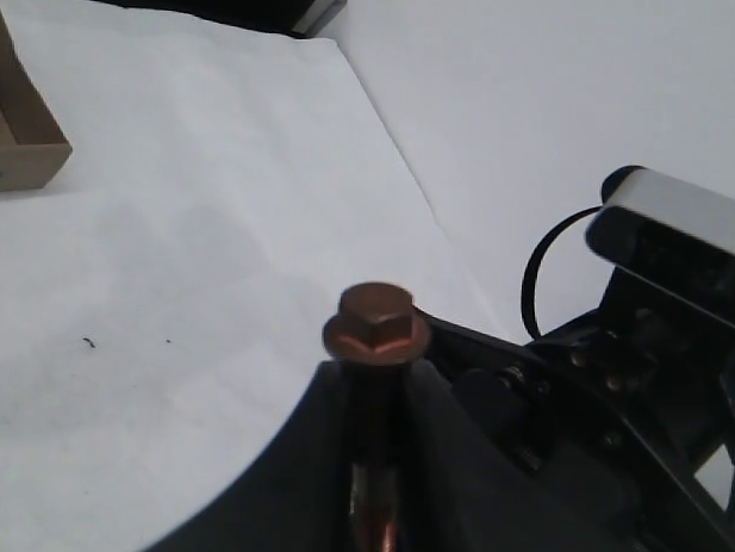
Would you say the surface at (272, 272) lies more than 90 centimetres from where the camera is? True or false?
False.
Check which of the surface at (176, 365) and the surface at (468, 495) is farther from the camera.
The surface at (176, 365).
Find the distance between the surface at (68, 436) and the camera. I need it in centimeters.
About 36.2 centimetres.
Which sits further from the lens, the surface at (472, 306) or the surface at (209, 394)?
The surface at (472, 306).
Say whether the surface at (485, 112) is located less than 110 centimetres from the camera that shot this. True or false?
True.
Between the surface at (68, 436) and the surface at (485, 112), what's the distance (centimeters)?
About 63.4 centimetres.
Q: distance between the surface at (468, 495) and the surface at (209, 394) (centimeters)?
About 40.0 centimetres.
